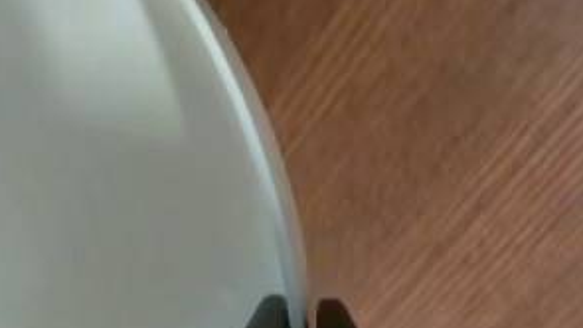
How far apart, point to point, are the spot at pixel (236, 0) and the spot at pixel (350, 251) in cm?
6.9
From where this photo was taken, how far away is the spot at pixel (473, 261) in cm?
16.0
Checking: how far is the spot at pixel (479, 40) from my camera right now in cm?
14.0
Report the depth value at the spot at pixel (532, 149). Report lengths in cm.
14.6
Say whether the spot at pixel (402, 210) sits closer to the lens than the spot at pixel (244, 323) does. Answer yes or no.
no
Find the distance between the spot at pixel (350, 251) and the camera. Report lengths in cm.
16.7
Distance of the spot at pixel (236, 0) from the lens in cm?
15.0
